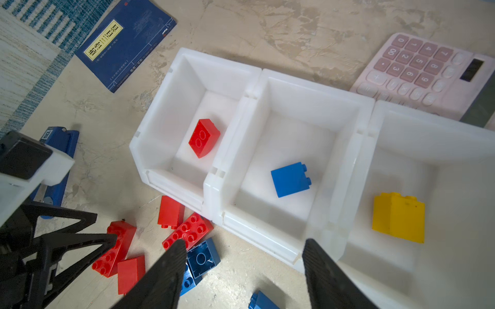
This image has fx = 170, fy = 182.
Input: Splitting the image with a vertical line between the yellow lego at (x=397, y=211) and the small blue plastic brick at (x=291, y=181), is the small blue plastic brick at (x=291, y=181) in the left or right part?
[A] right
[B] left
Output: [B]
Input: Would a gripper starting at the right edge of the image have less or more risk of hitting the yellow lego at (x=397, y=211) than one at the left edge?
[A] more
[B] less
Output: [A]
